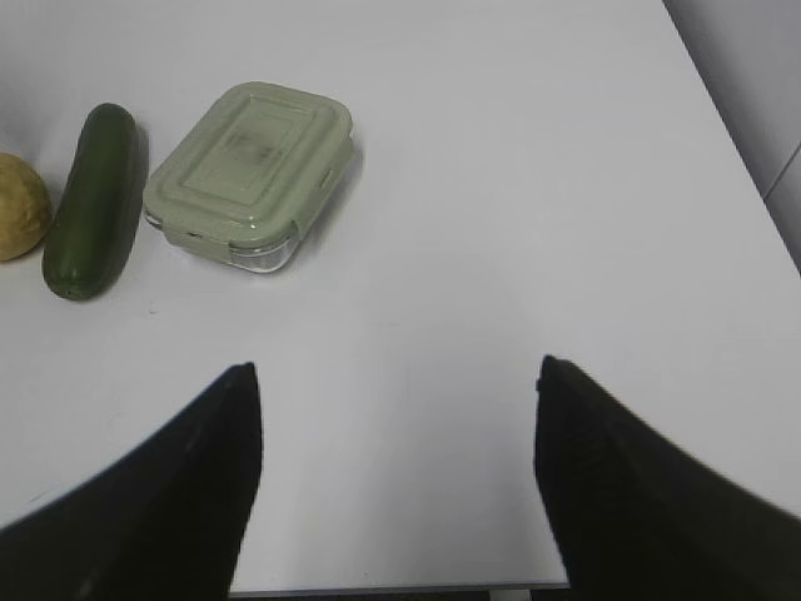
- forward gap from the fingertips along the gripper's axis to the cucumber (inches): 11.3
